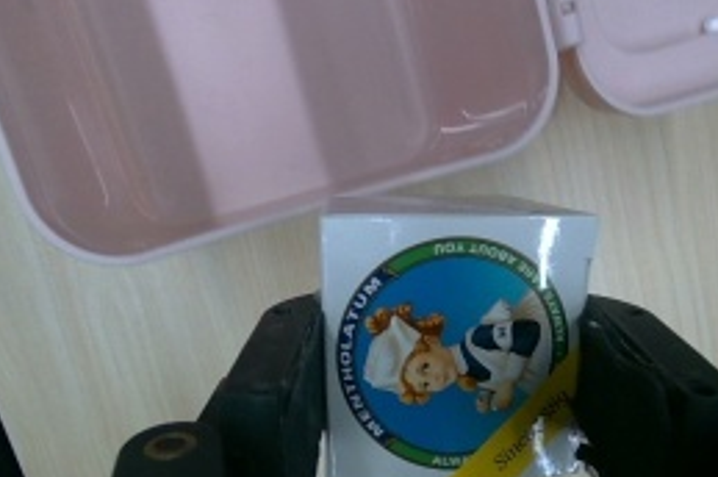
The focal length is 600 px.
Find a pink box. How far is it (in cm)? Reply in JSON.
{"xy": [209, 101], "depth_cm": 28.2}
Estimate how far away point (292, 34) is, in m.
0.28
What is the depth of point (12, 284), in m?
0.28
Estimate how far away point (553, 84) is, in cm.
18.2
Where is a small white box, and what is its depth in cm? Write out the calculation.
Position in the image: (453, 273)
Edge pixels: (325, 342), (575, 342)
Apparent size = 575 − 325 = 250 px
True size ≈ 3.9 cm
Depth = focal length × true size ÷ apparent size = 600 × 3.9 ÷ 250 = 9.4 cm
